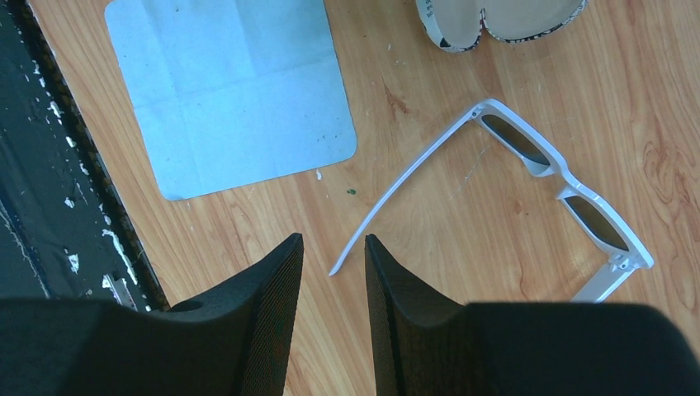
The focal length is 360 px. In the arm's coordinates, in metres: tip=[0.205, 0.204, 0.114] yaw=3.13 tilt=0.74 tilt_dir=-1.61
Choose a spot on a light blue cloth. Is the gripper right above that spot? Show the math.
Light blue cloth: at (229, 61)
Spot straight below the gripper: (335, 206)
Error right in the image ≈ -0.069 m
Error up in the image ≈ 0.097 m
Image right, in the arm's axes = (cos(yaw), sin(yaw)) = (cos(3.13), sin(3.13)) = (-1.000, 0.012)
Image up, in the arm's axes = (-sin(yaw), cos(yaw)) = (-0.012, -1.000)
Move = error right · image right + error up · image up = -0.069 · (-1.000, 0.012) + 0.097 · (-0.012, -1.000) = (0.068, -0.098) m
New position = tip + move = (0.205, 0.204) + (0.068, -0.098) = (0.273, 0.106) m
Length of the move = √(0.068² + (-0.098)²) = 0.119 m
Lined up (within 0.02 m)? 0.119 ≥ 0.02, so no
